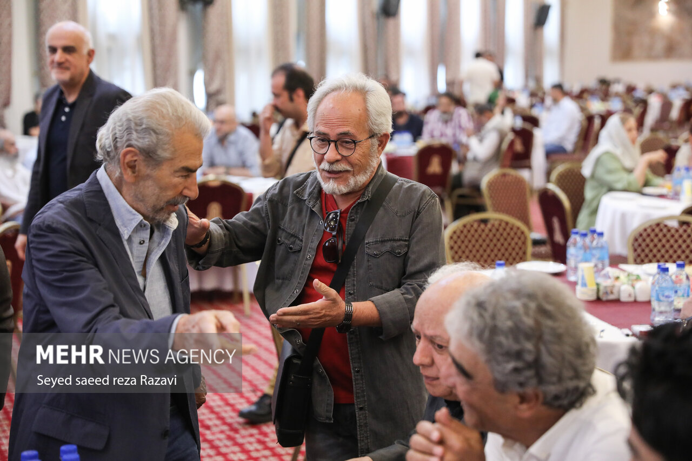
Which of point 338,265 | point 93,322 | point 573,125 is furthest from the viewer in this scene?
point 573,125

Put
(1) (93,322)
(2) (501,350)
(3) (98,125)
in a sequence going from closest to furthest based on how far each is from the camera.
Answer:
1. (2) (501,350)
2. (1) (93,322)
3. (3) (98,125)

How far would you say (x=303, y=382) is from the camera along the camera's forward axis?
2.04m

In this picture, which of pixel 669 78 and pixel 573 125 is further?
pixel 669 78

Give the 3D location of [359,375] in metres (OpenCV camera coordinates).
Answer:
(0.04, 0.40, 2.00)

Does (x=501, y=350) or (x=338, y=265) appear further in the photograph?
(x=338, y=265)

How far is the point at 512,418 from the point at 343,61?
14.0 m

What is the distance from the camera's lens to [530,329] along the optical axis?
116 centimetres

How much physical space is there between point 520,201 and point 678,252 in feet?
5.18

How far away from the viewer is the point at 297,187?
7.20 ft

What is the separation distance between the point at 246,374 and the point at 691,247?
256 cm

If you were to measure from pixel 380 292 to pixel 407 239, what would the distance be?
17 centimetres

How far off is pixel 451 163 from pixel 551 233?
8.98 ft

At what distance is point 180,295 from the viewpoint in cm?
175

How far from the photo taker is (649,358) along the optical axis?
37.8 inches

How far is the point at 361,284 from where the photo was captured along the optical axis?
79.4 inches

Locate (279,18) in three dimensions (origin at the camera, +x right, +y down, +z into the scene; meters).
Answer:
(-1.18, -3.77, 13.00)

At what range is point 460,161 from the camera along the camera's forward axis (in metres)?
9.34

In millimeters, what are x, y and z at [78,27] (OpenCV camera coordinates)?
(-1361, -1033, 3719)

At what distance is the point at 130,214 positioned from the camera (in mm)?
1586

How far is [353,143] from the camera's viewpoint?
2002mm

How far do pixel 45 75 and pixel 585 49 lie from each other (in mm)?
17238

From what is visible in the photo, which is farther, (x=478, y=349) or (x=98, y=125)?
(x=98, y=125)
